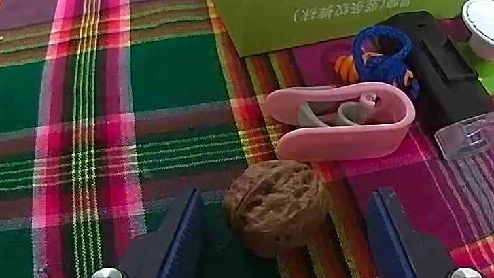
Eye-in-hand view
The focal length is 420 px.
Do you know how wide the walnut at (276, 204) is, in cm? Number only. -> 2.8
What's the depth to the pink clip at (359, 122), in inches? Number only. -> 5.6
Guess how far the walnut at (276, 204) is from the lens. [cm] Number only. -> 10.7
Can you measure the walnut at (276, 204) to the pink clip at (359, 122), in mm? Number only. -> 50
